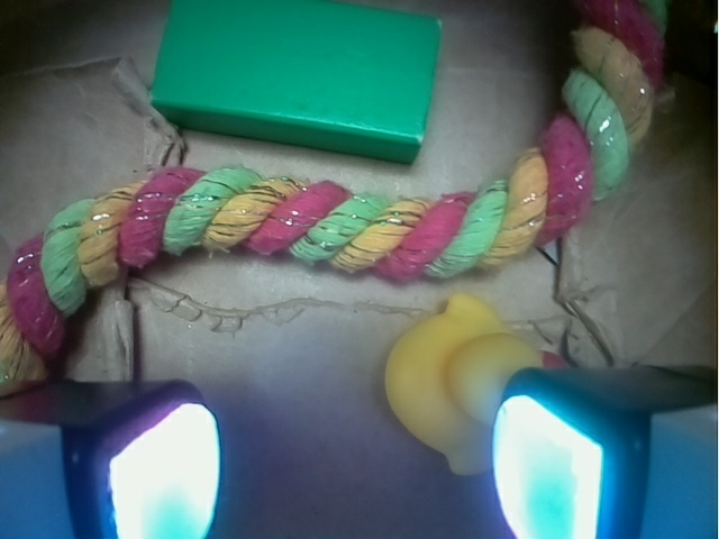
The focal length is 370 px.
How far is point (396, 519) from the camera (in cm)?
8.7
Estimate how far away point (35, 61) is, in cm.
9.3
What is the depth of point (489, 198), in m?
0.073
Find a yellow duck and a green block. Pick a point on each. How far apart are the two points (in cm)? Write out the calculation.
Yellow duck: pixel (443, 403), depth ≈ 7.6 cm
Green block: pixel (316, 73), depth ≈ 8.0 cm
Difference in the image plane ≈ 7.6 cm
Depth difference = 8.0 − 7.6 = 0.4 cm
Straight-line distance = √(difference in the image plane² + depth difference²) = √(7.6² + 0.4²) = 7.6 cm
